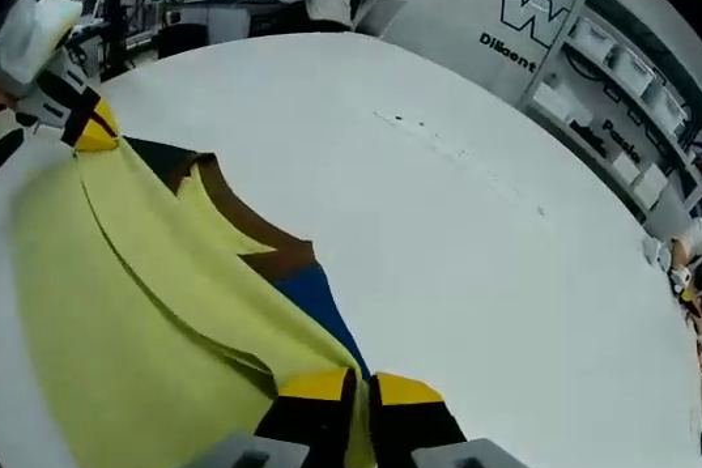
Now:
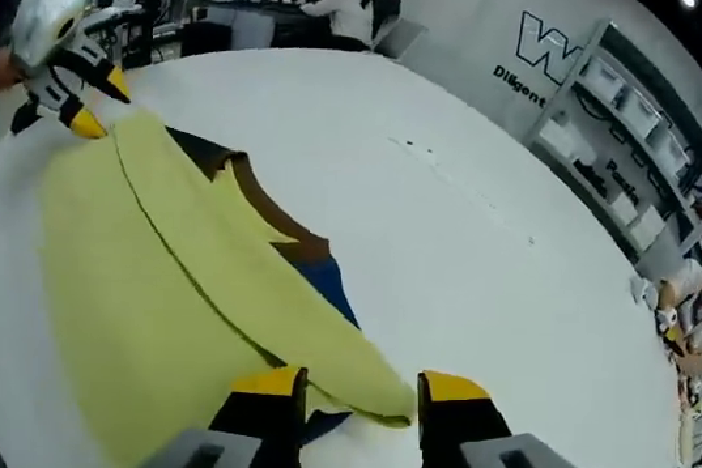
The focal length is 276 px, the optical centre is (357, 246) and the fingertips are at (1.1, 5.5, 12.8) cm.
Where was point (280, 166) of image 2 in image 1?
[257, 162]
